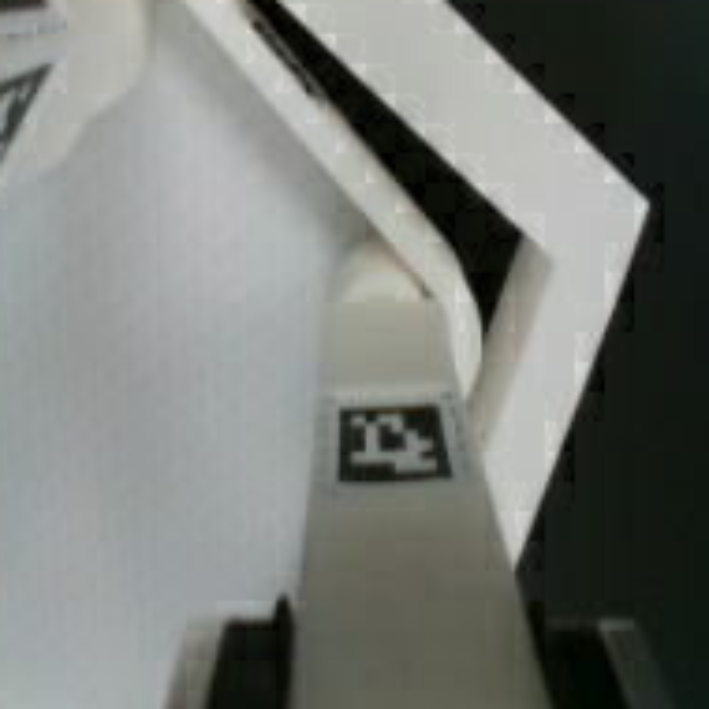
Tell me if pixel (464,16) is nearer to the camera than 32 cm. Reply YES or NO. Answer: YES
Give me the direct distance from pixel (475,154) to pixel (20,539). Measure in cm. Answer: 17.5 cm
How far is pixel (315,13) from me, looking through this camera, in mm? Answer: 158 mm
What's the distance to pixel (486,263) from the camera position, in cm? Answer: 19.9 cm
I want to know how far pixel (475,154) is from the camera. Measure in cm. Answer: 16.5 cm
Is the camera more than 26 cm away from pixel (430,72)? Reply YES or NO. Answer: NO
